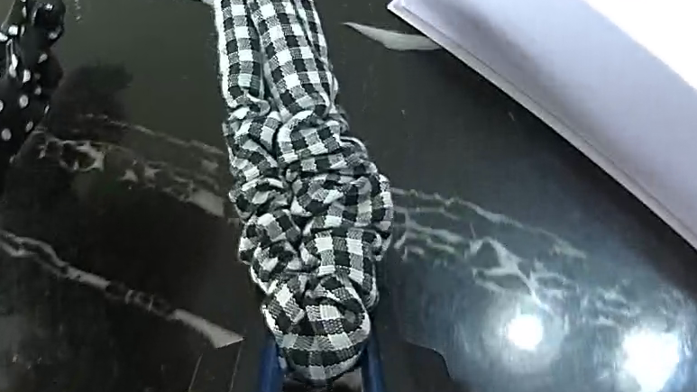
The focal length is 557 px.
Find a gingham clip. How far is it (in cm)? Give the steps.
Pixel: (302, 172)
Opposite edges: (229, 190), (378, 168)
Size in the image = √((378 − 229)² + (190 − 168)²) = 151 px
Real size ≈ 3.2 cm
Depth = focal length × real size / size in the image = 557 × 3.2 / 151 = 11.8 cm
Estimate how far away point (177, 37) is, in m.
0.167
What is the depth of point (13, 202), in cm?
15.8
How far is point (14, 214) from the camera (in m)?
0.157
